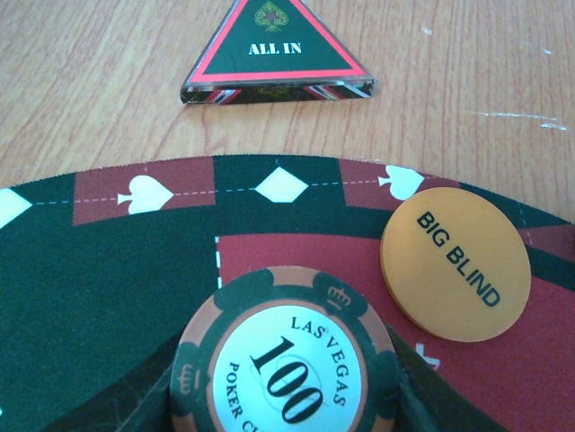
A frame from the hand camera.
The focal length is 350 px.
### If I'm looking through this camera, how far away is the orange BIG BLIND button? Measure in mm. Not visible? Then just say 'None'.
109 millimetres.

